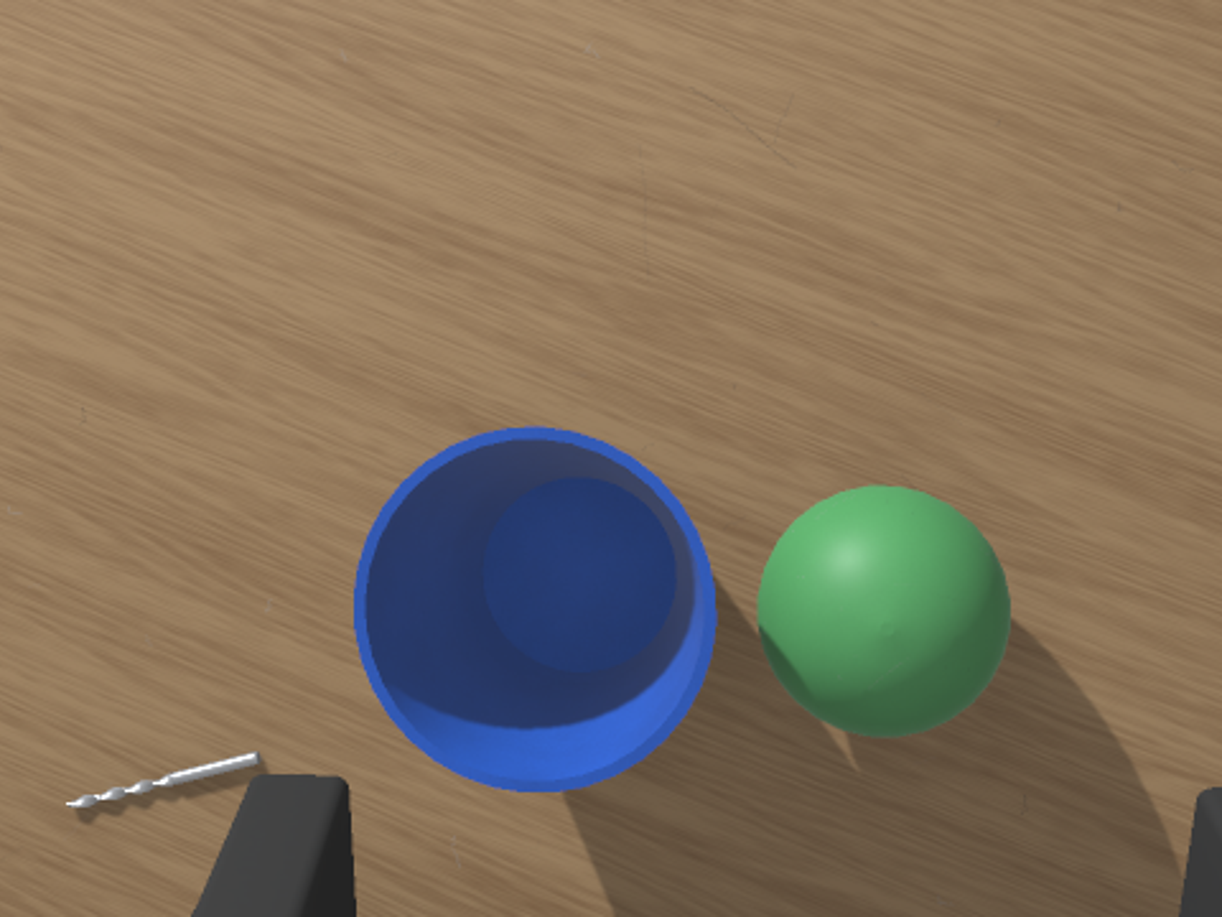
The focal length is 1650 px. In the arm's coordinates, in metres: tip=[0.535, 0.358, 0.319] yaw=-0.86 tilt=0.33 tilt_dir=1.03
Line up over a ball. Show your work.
Ball: at (884, 612)
Going straight down, the gripper lands at: (806, 539)
Offset right in the image ≈ 0.020 m
Offset up in the image ≈ -0.016 m
Image right, in the arm's axes = (cos(yaw), sin(yaw)) = (cos(-0.86), sin(-0.86)) = (0.652, -0.758)
Image up, in the arm's axes = (-sin(yaw), cos(yaw)) = (0.758, 0.652)
Move = offset right × image right + offset up × image up = 0.020 × (0.652, -0.758) + (-0.016) × (0.758, 0.652) = (0.001, -0.026) m
Goal = tip + move = (0.535, 0.358) + (0.001, -0.026) = (0.536, 0.332) m
Distance to move = √(0.001² + (-0.026)²) = 0.026 m
Already lined up (within 0.02 m)? 0.026 ≥ 0.02, so no
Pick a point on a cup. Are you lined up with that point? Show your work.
Cup: at (535, 610)
Going straight down, the gripper lands at: (806, 539)
Offset right in the image ≈ -0.079 m
Offset up in the image ≈ -0.027 m
Image right, in the arm's axes = (cos(yaw), sin(yaw)) = (cos(-0.86), sin(-0.86)) = (0.652, -0.758)
Image up, in the arm's axes = (-sin(yaw), cos(yaw)) = (0.758, 0.652)
Move = offset right × image right + offset up × image up = -0.079 × (0.652, -0.758) + (-0.027) × (0.758, 0.652) = (-0.072, 0.042) m
Goal = tip + move = (0.535, 0.358) + (-0.072, 0.042) = (0.463, 0.400) m
Distance to move = √((-0.072)² + 0.042²) = 0.083 m
Lined up (within 0.02 m)? 0.083 ≥ 0.02, so no
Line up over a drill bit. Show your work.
Drill bit: at (171, 778)
Going straight down, the gripper lands at: (806, 539)
Offset right in the image ≈ -0.188 m
Offset up in the image ≈ -0.081 m
Image right, in the arm's axes = (cos(yaw), sin(yaw)) = (cos(-0.86), sin(-0.86)) = (0.652, -0.758)
Image up, in the arm's axes = (-sin(yaw), cos(yaw)) = (0.758, 0.652)
Move = offset right × image right + offset up × image up = -0.188 × (0.652, -0.758) + (-0.081) × (0.758, 0.652) = (-0.184, 0.090) m
Goal = tip + move = (0.535, 0.358) + (-0.184, 0.090) = (0.351, 0.448) m
Distance to move = √((-0.184)² + 0.090²) = 0.205 m
Already lined up (within 0.02 m)? 0.205 ≥ 0.02, so no
